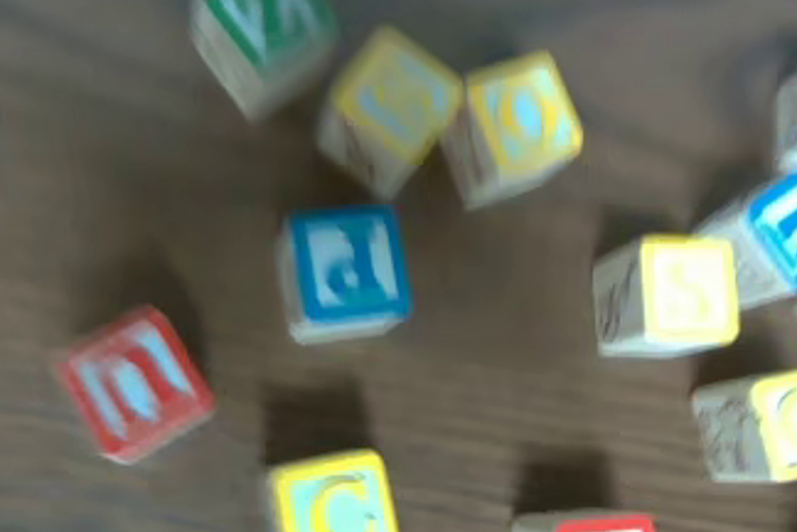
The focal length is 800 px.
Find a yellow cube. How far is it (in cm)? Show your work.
Location: (330, 493)
Opposite edges: (273, 529), (391, 506)
Apparent size = sqrt((391 - 273)^2 + (529 - 506)^2) = 120 px
Real size: about 3.1 cm
Depth = focal length * real size / apparent size = 800 * 3.1 / 120 = 20.7 cm
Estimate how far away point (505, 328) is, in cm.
25.6
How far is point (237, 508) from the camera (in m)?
0.233
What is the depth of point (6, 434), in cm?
22.6
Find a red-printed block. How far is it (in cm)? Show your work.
Location: (134, 380)
Opposite edges: (101, 330), (168, 442)
Apparent size = sqrt((168 - 101)^2 + (442 - 330)^2) = 131 px
Real size: about 3.3 cm
Depth = focal length * real size / apparent size = 800 * 3.3 / 131 = 20.2 cm
